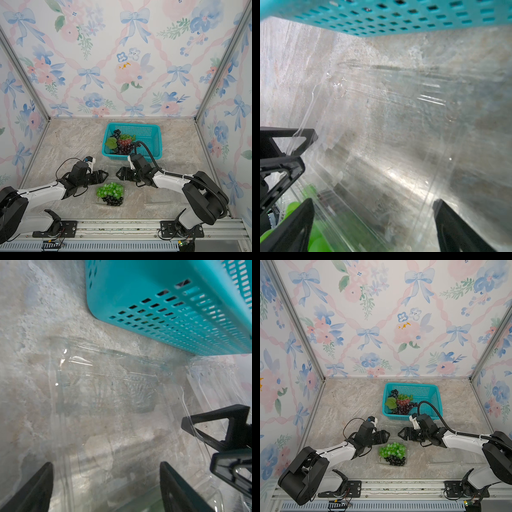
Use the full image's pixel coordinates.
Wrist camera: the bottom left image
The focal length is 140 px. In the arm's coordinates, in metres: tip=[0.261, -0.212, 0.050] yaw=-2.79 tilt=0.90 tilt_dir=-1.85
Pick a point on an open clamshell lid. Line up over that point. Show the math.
Open clamshell lid: at (105, 393)
Going straight down, the gripper lands at: (81, 456)
Offset right in the picture: about 0.024 m
Offset up in the picture: about 0.054 m
Picture right, in the arm's axes = (cos(yaw), sin(yaw)) = (cos(-2.79), sin(-2.79)) = (-0.939, -0.344)
Picture up, in the arm's axes = (-sin(yaw), cos(yaw)) = (0.344, -0.939)
Move = offset right * picture right + offset up * picture up = 0.024 * (-0.939, -0.344) + 0.054 * (0.344, -0.939) = (-0.004, -0.059) m
Target = tip + move = (0.261, -0.212) + (-0.004, -0.059) = (0.257, -0.271) m
Length of the move = sqrt((-0.004)^2 + (-0.059)^2) = 0.059 m
Lined up already (within 0.02 m)? 0.059 >= 0.02, so no
